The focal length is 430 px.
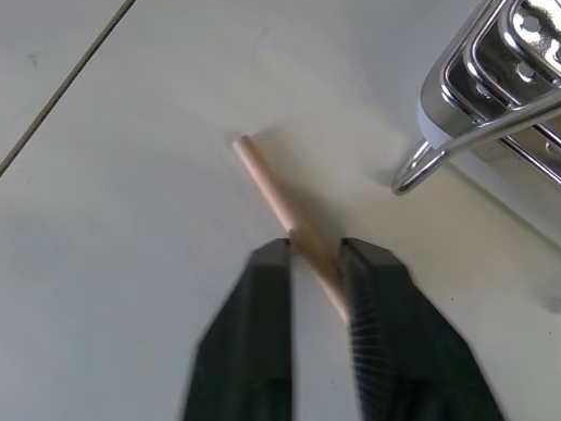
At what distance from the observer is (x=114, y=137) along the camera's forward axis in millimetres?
109

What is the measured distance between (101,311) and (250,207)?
0.147ft

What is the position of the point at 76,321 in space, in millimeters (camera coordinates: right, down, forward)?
(-50, 27, 104)

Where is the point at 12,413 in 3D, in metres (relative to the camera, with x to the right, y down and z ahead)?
(-0.066, 0.050, 0.102)

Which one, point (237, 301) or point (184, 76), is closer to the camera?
point (237, 301)

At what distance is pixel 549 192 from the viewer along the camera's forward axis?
0.295 ft

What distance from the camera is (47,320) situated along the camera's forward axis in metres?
0.104

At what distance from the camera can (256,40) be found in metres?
0.113

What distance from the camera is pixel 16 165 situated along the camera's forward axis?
10.9cm

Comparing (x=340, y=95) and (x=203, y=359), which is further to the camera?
(x=340, y=95)

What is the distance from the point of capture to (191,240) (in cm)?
10.6

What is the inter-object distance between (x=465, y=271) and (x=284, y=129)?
5.8cm

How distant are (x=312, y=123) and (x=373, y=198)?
2.5 centimetres

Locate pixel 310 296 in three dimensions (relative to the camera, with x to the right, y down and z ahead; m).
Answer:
(0.007, 0.021, 0.105)

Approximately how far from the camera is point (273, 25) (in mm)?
113

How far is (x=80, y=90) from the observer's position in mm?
110

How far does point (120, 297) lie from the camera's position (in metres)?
0.105

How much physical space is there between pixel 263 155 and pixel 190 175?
1.9 cm

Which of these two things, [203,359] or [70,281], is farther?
[70,281]

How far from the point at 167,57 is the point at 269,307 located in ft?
0.240

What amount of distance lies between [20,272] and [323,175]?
0.080m
